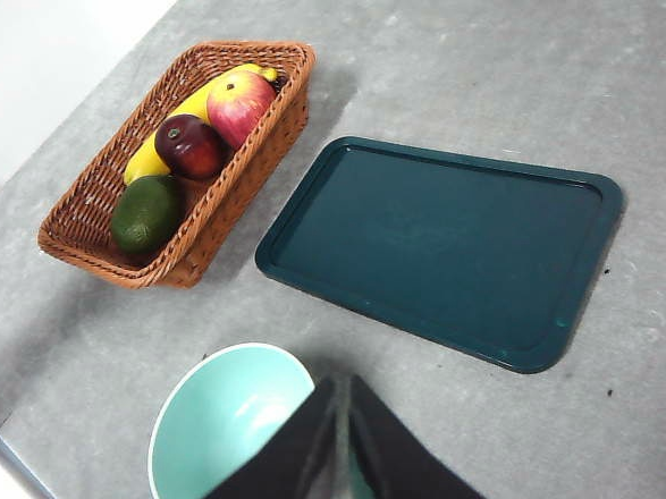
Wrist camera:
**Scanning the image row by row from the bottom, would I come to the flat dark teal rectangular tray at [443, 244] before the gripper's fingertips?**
No.

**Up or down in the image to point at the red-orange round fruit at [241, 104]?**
Move the hand up.

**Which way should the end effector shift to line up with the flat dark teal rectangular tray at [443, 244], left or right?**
I'm going with right.

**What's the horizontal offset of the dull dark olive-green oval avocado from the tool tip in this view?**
I'd say 17.7 centimetres to the left.

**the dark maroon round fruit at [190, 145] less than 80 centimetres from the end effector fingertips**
yes

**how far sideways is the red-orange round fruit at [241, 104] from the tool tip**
Approximately 9.2 centimetres to the left.

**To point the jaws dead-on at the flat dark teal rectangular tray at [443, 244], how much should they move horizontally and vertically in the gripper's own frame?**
It's 8.1 centimetres to the right and 5.3 centimetres down.

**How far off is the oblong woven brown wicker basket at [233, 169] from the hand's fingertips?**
approx 35.3 centimetres

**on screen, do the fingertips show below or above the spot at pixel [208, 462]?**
The fingertips appear above the spot at pixel [208, 462] in the photo.

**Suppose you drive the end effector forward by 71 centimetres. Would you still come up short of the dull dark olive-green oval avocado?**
no

